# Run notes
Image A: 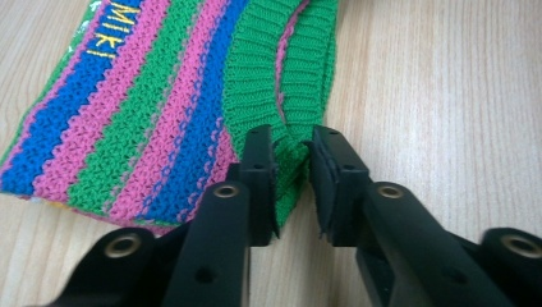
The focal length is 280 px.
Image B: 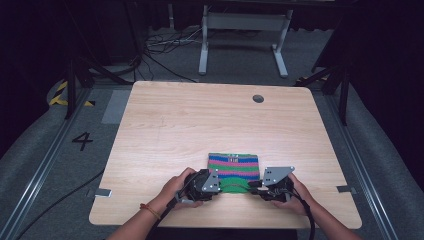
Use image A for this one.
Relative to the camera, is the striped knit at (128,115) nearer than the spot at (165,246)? no
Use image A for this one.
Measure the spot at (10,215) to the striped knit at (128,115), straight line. 8.4cm
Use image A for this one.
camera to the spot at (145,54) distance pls 13.0cm
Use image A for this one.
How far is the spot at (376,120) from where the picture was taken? 12.0cm
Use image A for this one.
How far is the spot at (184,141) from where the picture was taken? 11.5cm
